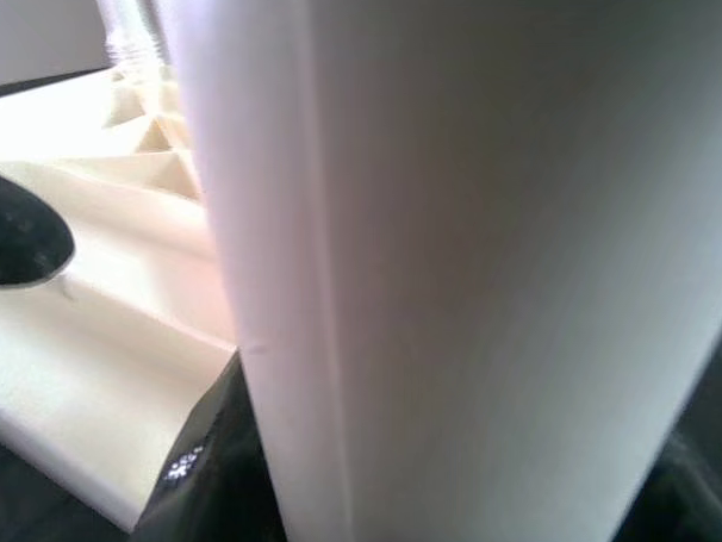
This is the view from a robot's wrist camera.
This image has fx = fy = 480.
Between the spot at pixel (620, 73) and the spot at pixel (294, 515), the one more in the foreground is the spot at pixel (620, 73).
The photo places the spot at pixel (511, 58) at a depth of 3.9 cm.
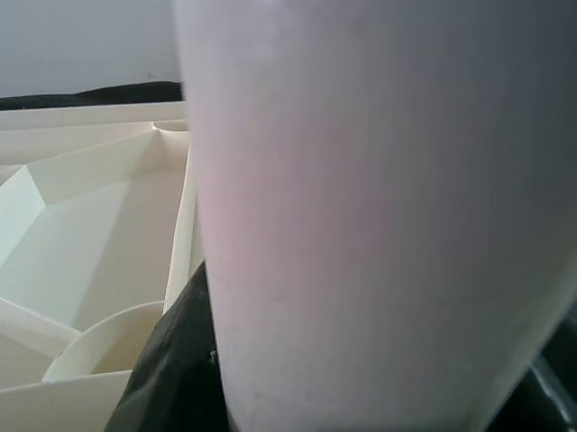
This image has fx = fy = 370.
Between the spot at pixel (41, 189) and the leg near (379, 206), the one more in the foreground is the leg near (379, 206).
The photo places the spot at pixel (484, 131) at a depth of 4.2 cm.
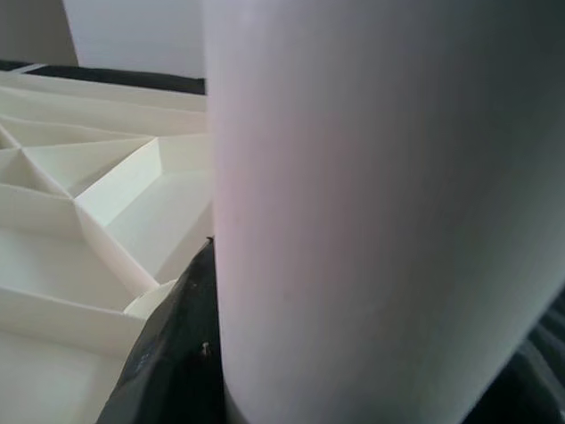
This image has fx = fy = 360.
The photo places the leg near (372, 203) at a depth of 4.5 cm.
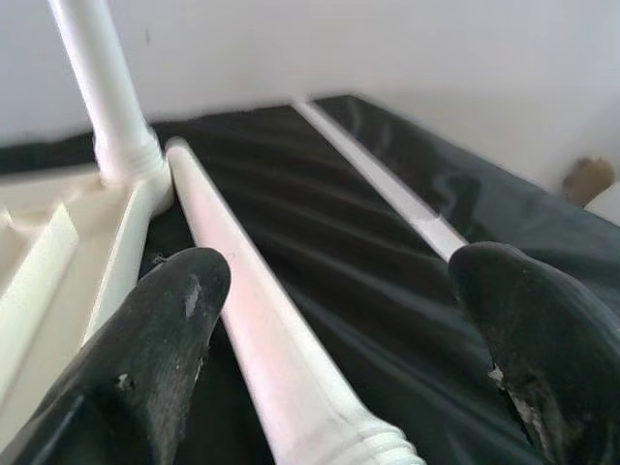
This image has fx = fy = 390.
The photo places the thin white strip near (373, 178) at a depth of 40.8 cm.
